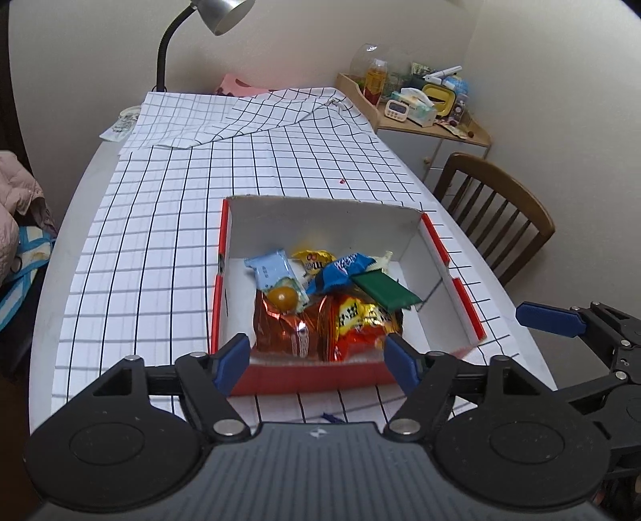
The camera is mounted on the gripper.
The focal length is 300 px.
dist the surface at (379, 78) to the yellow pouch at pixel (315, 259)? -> 31.1 inches
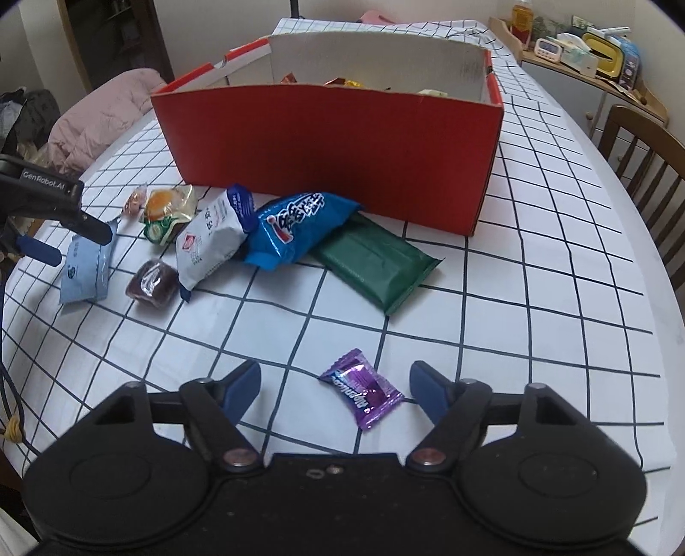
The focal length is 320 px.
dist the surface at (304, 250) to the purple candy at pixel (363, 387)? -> 3.8 inches
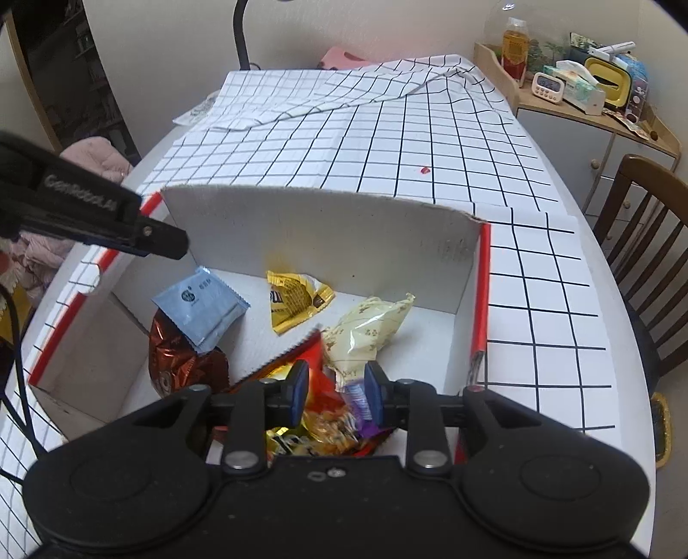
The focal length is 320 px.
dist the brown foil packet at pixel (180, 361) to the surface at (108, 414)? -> 4.9 inches
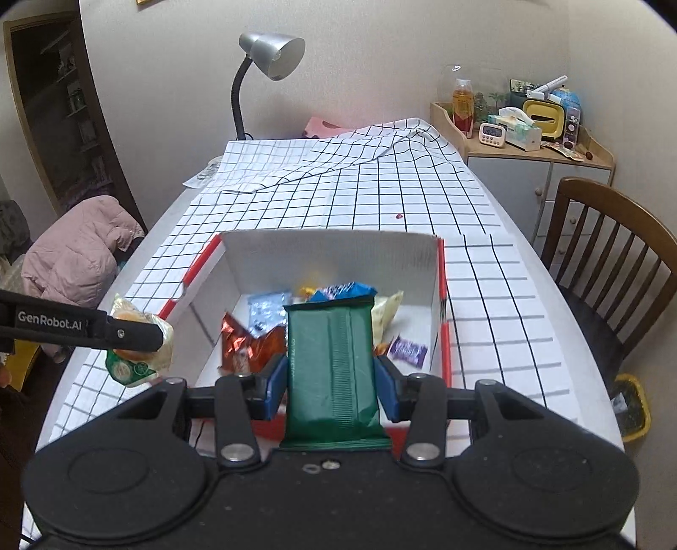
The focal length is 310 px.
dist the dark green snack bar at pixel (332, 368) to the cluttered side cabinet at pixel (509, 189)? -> 35.4 inches
